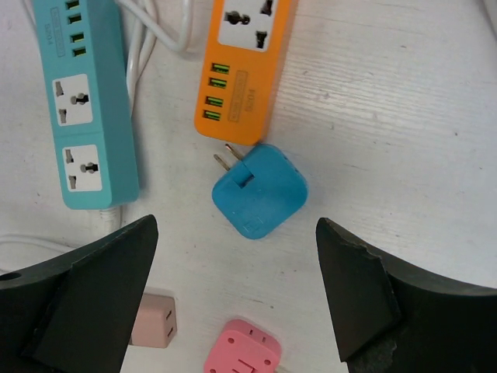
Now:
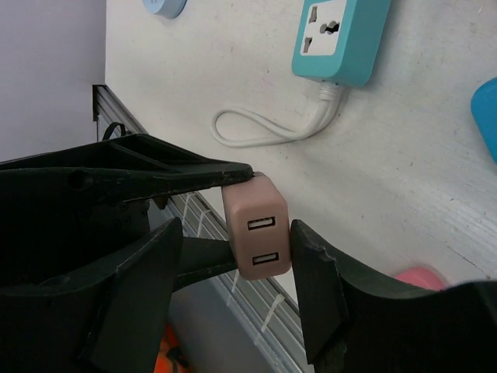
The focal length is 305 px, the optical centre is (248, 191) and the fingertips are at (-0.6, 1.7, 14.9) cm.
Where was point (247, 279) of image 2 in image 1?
out of view
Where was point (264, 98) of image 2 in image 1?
[43, 221]
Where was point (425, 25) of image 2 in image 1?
[164, 146]
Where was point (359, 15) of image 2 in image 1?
[112, 154]
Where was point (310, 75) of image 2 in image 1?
[86, 208]
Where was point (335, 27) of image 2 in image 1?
[94, 167]
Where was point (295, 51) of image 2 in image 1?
[62, 186]
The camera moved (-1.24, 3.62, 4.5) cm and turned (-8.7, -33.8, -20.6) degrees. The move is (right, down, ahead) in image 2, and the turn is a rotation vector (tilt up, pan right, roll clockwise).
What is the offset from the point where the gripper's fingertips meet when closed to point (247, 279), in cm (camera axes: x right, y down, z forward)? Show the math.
In image 1: out of view, so can't triangulate
Estimated depth ≈ 14.7 cm
Right of the camera = (x − centre x) × depth ÷ focal length = (247 − 248) × 14.7 ÷ 305 = 0.0 cm
Down from the camera = (y − centre y) × depth ÷ focal length = (279 − 191) × 14.7 ÷ 305 = 4.2 cm
Offset = (right, down, depth) − fingertips = (0.0, 4.2, 14.7) − (-0.6, 1.7, 14.9) = (0.6, 2.5, -0.2) cm
Would the fingertips close on that exact spot? maybe
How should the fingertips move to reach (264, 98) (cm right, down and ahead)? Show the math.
In image 1: (43, 221)
Lens distortion: small
Corrected for the turn = (43, 221) rotated by (8.7, 33.8, 20.6) degrees = (254, 140)
Parallax in y = 140 − 98 = 42 px
Pixels from centre = 140 − 191 = -51 px
Depth = (focal length × move down − pixels from centre × move ahead) ÷ parallax = (305 × 3.62 − (-51) × 4.5) ÷ 42 = (1104.1 − (-229.5)) ÷ 42 = 1333.6 ÷ 42 = 31.8 cm
Right of the camera = (x − centre x) × depth ÷ focal length = (264 − 248) × 31.8 ÷ 305 = 1.7 cm
Down from the camera = (y − centre y) × depth ÷ focal length = (98 − 191) × 31.8 ÷ 305 = -9.7 cm
Offset = (right, down, depth) − fingertips = (1.7, -9.7, 31.8) − (-0.6, 1.7, 14.9) = (2.3, -11.4, 16.9) cm
Would the fingertips close on that exact spot? no
